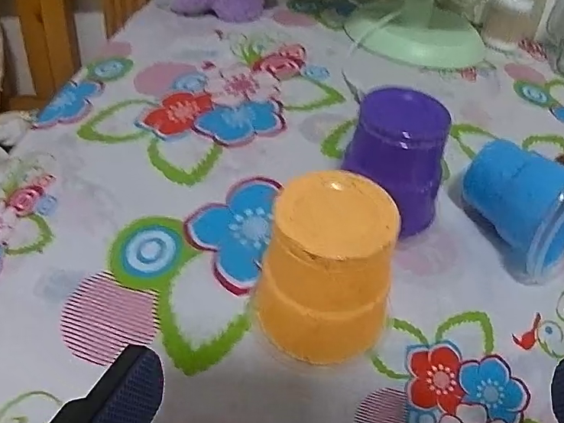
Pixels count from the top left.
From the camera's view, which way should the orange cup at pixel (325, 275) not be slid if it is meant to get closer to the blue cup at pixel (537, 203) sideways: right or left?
left
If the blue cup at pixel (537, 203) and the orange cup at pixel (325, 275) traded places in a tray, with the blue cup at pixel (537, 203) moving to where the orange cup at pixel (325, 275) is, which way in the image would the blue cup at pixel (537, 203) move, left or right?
left
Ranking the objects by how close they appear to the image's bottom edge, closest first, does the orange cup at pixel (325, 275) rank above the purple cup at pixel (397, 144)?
yes
